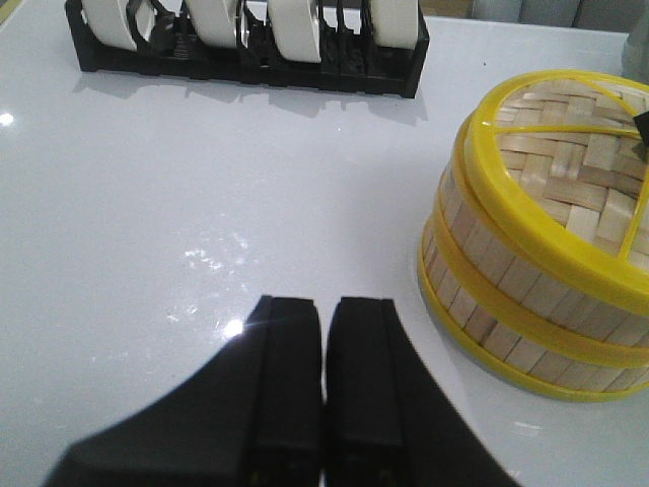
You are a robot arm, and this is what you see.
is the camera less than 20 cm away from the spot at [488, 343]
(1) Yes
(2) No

(2) No

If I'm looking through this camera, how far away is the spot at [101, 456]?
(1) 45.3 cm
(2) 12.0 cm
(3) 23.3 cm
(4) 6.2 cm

(4) 6.2 cm

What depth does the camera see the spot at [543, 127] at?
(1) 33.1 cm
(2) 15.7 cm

(1) 33.1 cm

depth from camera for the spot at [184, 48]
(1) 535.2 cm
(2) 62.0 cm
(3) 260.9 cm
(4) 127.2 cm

(2) 62.0 cm

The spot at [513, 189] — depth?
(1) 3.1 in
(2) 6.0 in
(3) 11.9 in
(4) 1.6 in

(3) 11.9 in

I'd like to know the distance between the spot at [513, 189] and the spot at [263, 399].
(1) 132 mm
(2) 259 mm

(2) 259 mm

